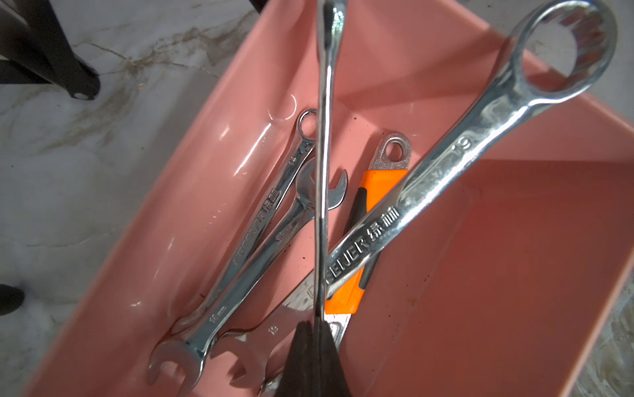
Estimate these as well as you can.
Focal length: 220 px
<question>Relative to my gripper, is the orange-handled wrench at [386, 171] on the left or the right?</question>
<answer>right</answer>
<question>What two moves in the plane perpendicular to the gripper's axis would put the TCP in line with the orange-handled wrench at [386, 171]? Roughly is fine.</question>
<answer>5 centimetres to the right, 4 centimetres up</answer>
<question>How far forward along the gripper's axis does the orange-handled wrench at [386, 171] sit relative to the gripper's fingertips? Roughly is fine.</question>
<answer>7 centimetres</answer>
